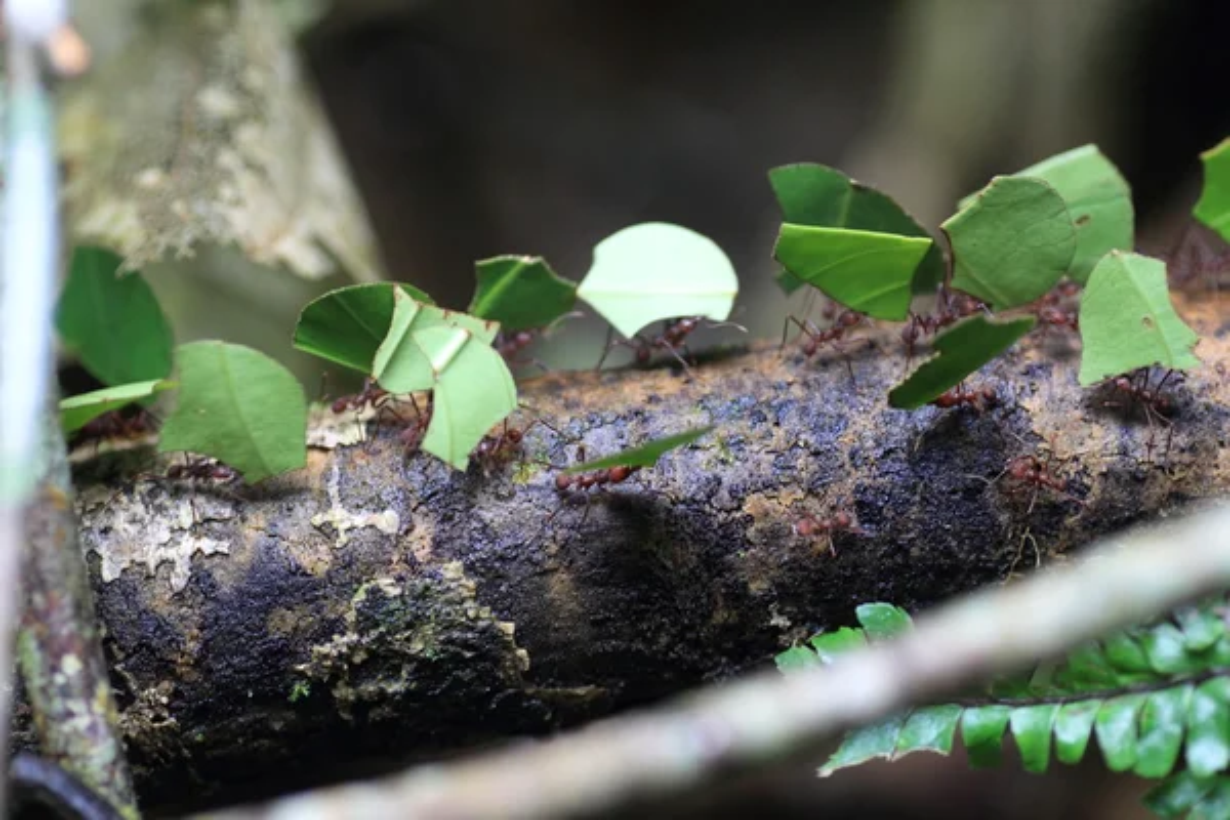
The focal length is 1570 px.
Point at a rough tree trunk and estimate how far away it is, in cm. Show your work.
Location: (603, 577)
Edge pixels: (111, 659), (1218, 413)
Apparent span = sqrt((1218 - 111)**2 + (659 - 413)**2) = 1134 px
Real span ~ 11.9 cm
Depth = focal length * real span / apparent span = 1570 * 11.9 / 1134 = 16.5 cm
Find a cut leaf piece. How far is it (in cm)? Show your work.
Location: (849, 212)
Edge pixels: (771, 171), (946, 271)
Apparent span = sqrt((946 - 771)**2 + (271 - 171)**2) = 202 px
Real span ~ 2.2 cm
Depth = focal length * real span / apparent span = 1570 * 2.2 / 202 = 17.1 cm
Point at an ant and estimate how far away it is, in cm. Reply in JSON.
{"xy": [829, 527], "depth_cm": 16.4}
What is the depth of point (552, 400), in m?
0.175
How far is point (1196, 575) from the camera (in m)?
0.124
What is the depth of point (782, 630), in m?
0.168
